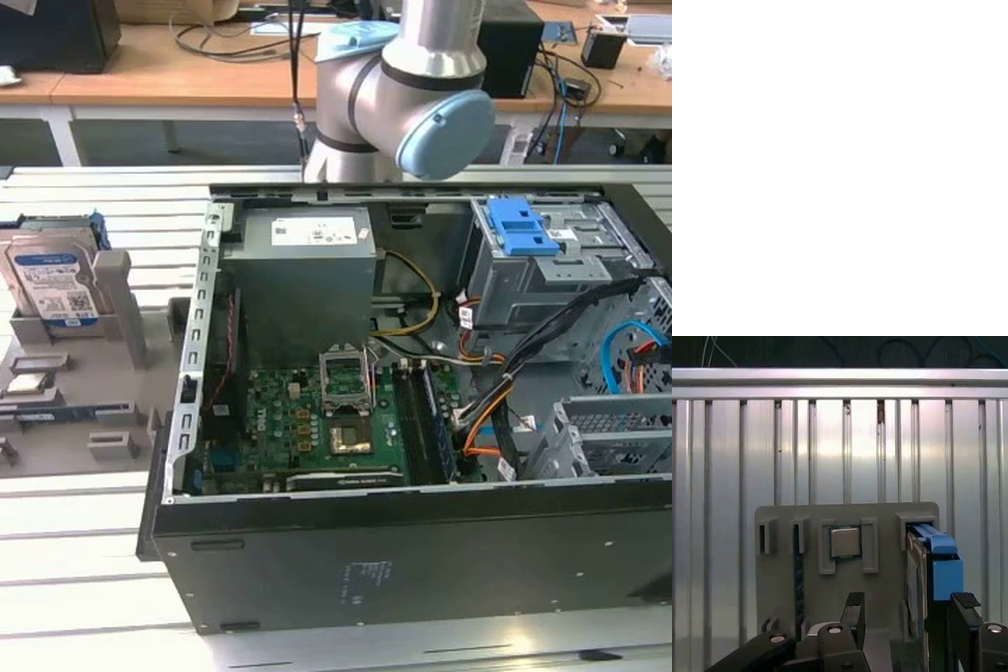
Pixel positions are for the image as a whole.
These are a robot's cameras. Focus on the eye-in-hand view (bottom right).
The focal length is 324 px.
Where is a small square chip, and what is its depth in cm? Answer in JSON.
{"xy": [844, 542], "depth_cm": 35.3}
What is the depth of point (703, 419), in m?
0.370
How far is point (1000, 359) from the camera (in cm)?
124.4
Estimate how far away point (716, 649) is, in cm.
36.0
